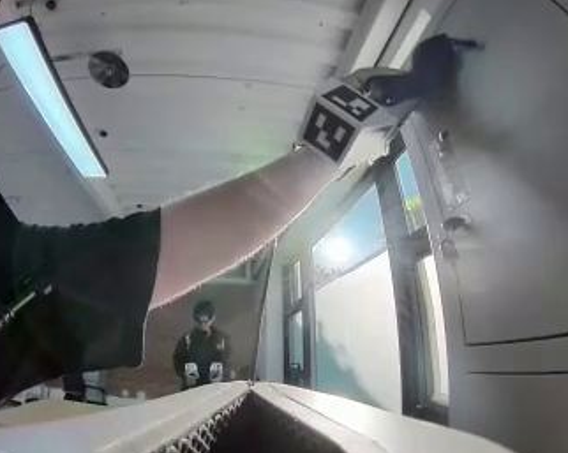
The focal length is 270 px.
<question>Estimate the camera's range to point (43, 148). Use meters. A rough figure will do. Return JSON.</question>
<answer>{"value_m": 1.7}</answer>
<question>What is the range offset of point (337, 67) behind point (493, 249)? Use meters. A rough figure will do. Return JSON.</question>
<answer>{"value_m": 1.2}</answer>
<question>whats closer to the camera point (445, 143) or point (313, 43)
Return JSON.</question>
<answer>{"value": "point (445, 143)"}</answer>
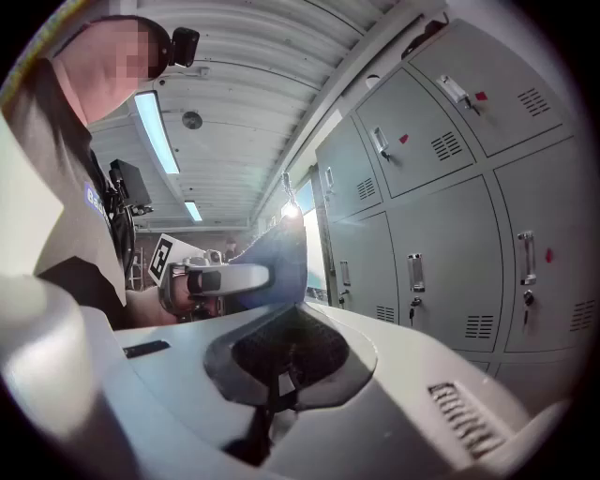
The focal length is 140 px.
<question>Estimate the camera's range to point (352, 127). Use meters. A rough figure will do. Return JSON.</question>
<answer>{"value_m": 0.5}</answer>
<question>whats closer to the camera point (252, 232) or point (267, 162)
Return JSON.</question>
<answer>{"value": "point (267, 162)"}</answer>
